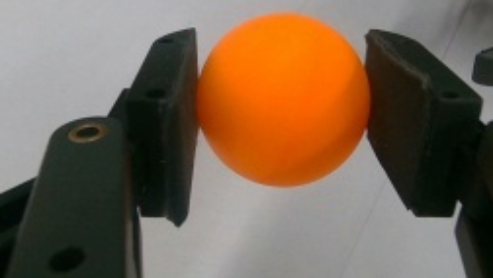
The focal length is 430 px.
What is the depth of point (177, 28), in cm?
24.6
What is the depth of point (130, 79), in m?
0.221
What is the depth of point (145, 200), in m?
0.087
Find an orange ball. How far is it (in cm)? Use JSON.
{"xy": [284, 87], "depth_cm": 9.1}
